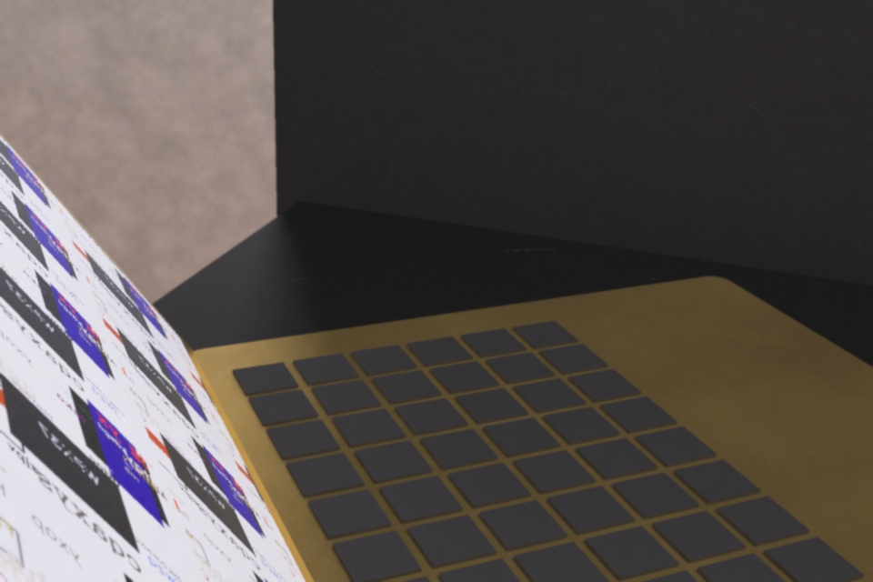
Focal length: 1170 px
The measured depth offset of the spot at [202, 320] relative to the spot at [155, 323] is 0.09 m.
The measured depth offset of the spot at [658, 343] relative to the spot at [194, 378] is 0.07 m.
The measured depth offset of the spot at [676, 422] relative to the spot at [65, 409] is 0.17 m.
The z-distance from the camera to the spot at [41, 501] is 0.13 m.
